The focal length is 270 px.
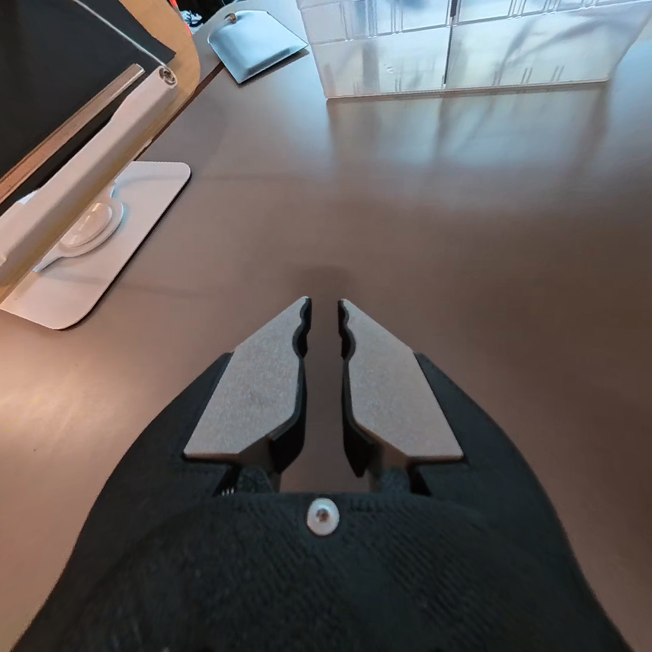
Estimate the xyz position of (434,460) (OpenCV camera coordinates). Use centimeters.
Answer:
(2.5, 3.1, 6.3)

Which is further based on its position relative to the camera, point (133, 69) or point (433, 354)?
point (133, 69)

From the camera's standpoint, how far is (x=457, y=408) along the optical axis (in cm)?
7.5

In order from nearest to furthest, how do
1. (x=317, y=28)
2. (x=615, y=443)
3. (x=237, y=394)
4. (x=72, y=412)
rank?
(x=237, y=394) → (x=615, y=443) → (x=72, y=412) → (x=317, y=28)

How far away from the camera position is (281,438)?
0.068 metres

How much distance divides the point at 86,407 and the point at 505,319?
30.2 cm

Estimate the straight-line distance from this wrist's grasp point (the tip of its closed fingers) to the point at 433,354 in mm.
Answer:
75

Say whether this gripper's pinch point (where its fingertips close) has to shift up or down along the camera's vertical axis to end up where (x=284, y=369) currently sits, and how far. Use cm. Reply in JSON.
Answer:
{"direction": "down", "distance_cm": 2.8}

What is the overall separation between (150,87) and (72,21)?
58mm

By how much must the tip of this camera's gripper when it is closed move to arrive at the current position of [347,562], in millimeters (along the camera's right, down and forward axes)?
(4, 53, -108)

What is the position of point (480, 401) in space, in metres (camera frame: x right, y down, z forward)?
(0.085, 0.042, 0.152)

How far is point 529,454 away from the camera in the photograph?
0.136m

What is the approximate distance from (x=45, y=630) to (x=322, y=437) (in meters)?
0.129

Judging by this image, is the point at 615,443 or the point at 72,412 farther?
the point at 72,412

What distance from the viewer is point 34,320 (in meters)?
0.262

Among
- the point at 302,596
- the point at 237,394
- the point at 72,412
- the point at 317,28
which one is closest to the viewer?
the point at 302,596

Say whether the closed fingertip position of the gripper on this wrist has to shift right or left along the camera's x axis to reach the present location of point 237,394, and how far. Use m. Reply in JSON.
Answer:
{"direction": "left", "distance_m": 0.026}

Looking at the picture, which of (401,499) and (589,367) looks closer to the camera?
(401,499)

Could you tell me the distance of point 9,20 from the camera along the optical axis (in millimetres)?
175

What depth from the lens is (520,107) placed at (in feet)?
0.805

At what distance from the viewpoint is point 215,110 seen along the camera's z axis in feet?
1.245

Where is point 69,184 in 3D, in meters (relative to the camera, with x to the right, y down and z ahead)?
(-0.167, -0.092, 0.178)

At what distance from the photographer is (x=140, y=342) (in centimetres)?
22.5

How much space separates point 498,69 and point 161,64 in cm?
29.1

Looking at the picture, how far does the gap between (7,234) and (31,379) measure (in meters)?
0.140

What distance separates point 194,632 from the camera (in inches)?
1.50

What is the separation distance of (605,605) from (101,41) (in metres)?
0.442
